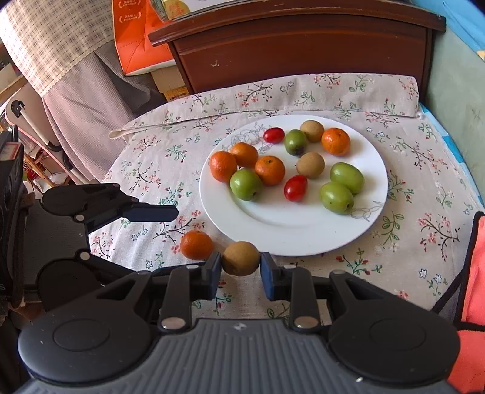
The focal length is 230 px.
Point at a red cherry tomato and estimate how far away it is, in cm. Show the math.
Position in the image: (295, 188)
Opposite edges: (285, 184), (306, 191)
Size in pixels = √((306 - 285)² + (191 - 184)²) = 22 px
Real size ≈ 2.1 cm
Depth = focal length × real size / size in pixels = 230 × 2.1 / 22 = 22.0 cm
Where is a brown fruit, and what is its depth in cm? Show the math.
Position in the image: (239, 256)
Opposite edges: (240, 241), (240, 276)
Size in pixels = 276 - 241 = 35 px
Real size ≈ 2.2 cm
Depth = focal length × real size / size in pixels = 230 × 2.2 / 35 = 14.5 cm
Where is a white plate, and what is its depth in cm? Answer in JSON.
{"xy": [278, 226], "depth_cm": 20.0}
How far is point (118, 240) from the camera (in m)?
0.25
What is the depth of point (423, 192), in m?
0.19
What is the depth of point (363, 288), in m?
0.07
